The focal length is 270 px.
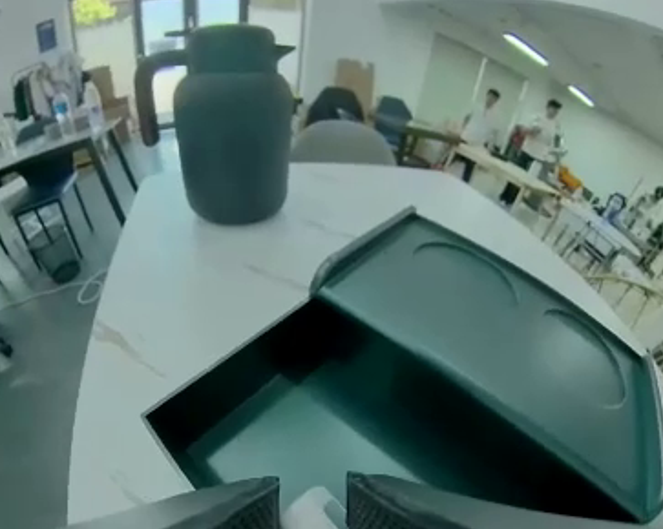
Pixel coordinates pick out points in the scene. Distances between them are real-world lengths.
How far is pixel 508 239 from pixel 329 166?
1.181 feet

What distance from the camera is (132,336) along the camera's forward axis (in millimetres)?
187

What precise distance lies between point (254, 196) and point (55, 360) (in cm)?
129.1

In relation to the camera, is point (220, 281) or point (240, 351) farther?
point (220, 281)

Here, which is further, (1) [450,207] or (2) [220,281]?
(1) [450,207]

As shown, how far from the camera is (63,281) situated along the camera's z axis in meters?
1.21

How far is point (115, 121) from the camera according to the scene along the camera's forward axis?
1167mm

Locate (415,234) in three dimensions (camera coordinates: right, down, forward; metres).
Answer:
(0.068, -0.026, 0.230)

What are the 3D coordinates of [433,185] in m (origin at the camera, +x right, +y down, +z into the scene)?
(0.217, -0.175, 0.598)

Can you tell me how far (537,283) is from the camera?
0.20m

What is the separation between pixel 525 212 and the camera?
122.82 inches

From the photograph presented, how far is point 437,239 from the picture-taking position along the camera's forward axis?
22.9cm

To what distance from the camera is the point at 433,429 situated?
149mm

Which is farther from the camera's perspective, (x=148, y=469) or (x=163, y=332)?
(x=163, y=332)

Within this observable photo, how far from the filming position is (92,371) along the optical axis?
155 mm

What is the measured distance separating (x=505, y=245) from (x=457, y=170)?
151.51 inches

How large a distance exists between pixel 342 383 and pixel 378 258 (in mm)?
91
